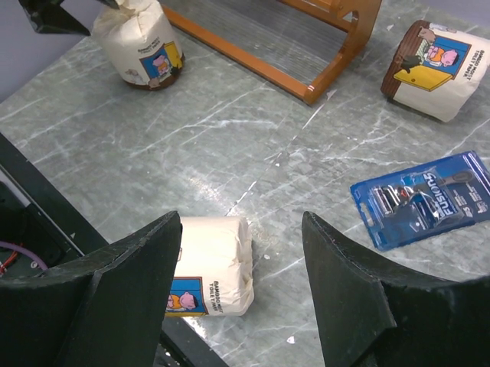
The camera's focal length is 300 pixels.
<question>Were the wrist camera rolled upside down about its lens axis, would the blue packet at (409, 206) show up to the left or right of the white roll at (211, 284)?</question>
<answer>left</answer>
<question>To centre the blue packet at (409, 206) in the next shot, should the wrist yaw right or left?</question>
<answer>right</answer>
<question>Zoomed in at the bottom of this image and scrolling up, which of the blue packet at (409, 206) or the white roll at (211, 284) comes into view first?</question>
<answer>the white roll</answer>
